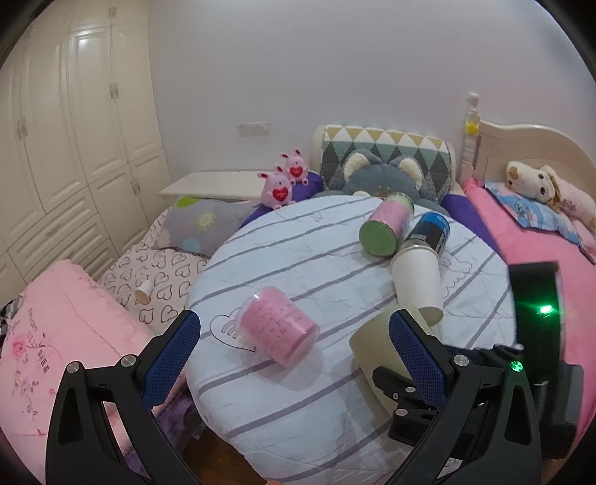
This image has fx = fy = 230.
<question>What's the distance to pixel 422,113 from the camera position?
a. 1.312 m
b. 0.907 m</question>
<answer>b</answer>
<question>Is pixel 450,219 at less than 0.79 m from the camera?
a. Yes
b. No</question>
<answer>a</answer>
